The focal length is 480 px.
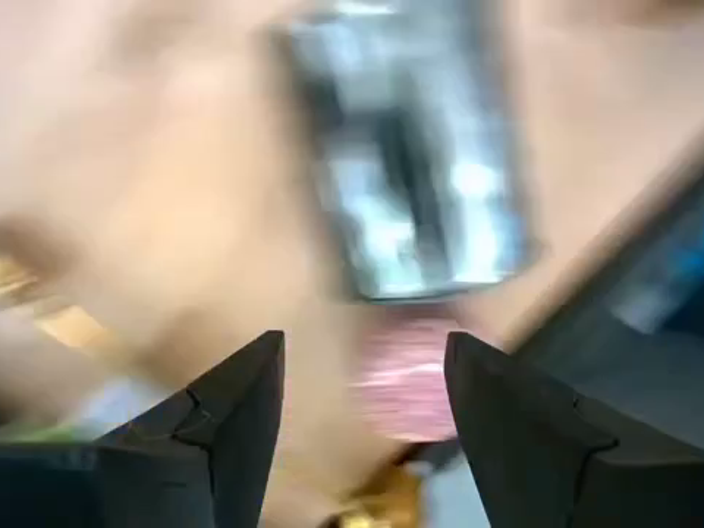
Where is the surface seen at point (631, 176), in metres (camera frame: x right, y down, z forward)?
(0.129, -0.040, 0.228)

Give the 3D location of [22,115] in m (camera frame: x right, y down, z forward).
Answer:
(-0.143, -0.065, 0.195)

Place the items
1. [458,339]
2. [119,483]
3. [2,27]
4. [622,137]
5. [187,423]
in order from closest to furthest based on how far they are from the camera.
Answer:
1. [119,483]
2. [187,423]
3. [458,339]
4. [2,27]
5. [622,137]

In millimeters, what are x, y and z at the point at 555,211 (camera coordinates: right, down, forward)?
(95, -24, 230)

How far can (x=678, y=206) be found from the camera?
234mm

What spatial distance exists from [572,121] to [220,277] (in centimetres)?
17.5

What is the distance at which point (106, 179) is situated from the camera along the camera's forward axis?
0.207 m

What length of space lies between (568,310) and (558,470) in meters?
0.200

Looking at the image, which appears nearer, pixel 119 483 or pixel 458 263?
pixel 119 483

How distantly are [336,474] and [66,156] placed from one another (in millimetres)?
217

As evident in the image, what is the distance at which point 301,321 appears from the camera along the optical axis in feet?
0.779

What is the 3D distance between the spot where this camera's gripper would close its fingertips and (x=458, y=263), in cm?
11.3

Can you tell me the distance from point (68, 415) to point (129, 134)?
0.508 feet

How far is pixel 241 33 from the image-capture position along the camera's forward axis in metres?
0.193

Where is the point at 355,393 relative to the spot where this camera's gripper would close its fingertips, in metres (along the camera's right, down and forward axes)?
(-0.001, 0.049, 0.144)

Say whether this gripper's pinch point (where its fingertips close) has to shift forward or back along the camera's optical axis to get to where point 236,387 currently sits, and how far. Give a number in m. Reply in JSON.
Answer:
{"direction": "back", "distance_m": 0.036}

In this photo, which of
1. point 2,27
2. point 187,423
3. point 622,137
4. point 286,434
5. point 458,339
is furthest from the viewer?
point 286,434

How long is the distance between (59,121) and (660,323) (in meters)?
0.307

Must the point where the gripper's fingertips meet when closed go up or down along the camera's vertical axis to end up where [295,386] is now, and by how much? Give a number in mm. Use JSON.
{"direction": "down", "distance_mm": 45}

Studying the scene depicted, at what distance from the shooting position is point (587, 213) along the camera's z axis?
0.232 m

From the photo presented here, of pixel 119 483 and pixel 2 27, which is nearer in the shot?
pixel 119 483

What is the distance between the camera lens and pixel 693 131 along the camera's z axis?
0.223 meters

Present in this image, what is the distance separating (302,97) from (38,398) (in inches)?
8.14

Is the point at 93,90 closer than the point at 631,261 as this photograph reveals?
Yes

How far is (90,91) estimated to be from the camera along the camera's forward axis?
0.640ft

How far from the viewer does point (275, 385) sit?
0.294ft

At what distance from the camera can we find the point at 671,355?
0.861ft
